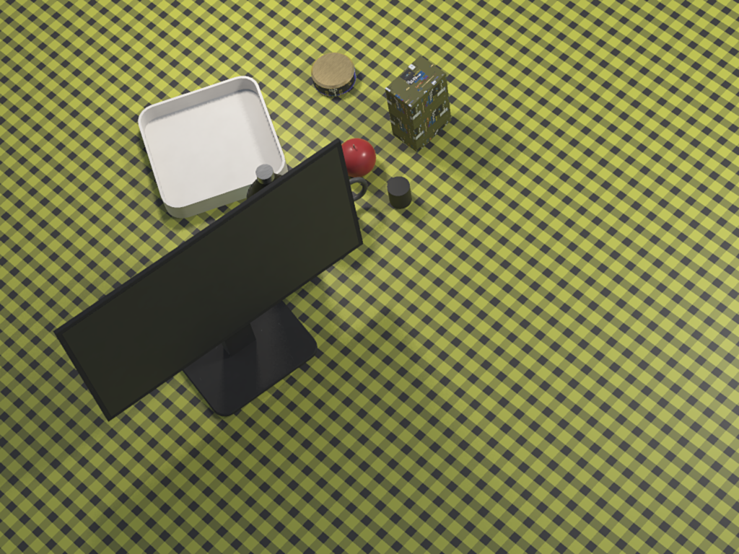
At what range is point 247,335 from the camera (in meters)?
2.96

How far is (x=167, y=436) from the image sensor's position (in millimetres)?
2926

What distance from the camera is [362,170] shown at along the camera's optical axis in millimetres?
3095

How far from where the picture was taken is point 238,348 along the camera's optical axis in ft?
9.74

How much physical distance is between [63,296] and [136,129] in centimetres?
37.7

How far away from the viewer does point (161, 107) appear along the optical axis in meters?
3.23

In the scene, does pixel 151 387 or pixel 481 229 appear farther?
pixel 481 229

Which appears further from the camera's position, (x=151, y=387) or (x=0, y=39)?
(x=0, y=39)

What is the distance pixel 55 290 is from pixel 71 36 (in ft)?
1.91

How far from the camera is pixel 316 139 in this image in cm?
318.9

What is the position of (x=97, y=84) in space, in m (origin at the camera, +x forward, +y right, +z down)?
(3.305, -0.537, -0.380)

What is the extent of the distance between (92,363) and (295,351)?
425 millimetres

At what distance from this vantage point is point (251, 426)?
9.570ft

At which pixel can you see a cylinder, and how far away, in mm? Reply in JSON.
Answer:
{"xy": [399, 192], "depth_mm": 3057}

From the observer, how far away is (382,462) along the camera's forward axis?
2.86 m

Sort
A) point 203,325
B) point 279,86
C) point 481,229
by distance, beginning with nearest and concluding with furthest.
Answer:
point 203,325 → point 481,229 → point 279,86

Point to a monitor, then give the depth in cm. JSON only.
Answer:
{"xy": [221, 297], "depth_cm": 278.5}

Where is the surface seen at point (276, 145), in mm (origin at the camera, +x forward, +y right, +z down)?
(3188, -177, -251)

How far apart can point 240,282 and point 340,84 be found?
583 mm
